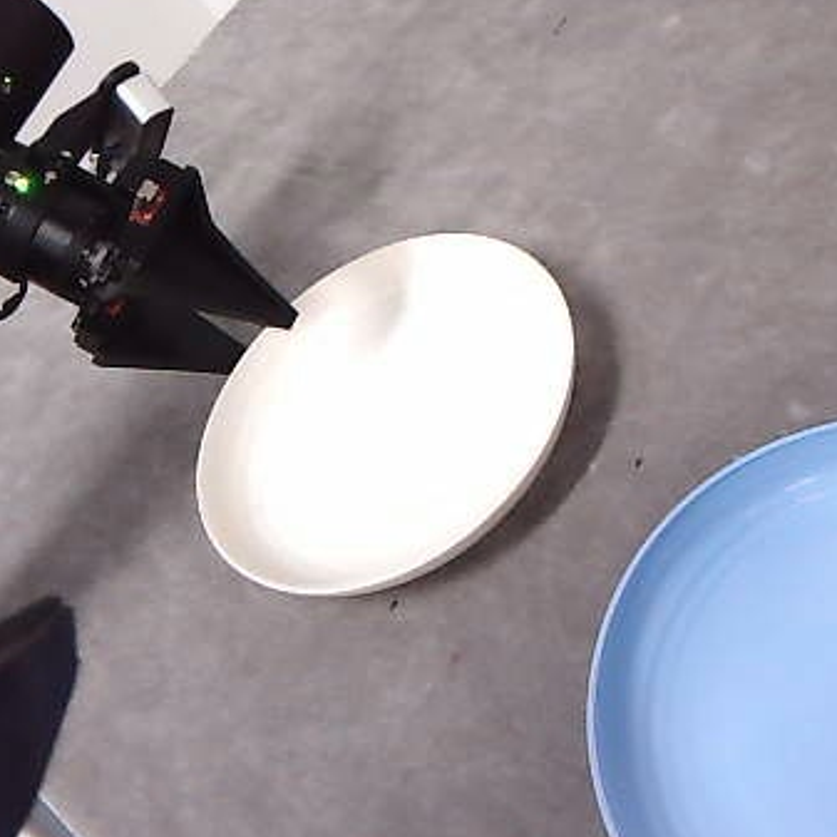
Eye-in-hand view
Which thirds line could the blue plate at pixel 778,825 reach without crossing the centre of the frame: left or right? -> Right.
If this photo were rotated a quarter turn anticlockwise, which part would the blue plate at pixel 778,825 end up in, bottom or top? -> Top.
